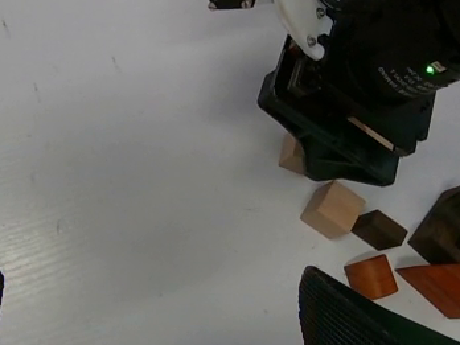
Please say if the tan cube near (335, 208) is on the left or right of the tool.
right
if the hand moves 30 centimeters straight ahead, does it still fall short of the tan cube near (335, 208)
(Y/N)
N
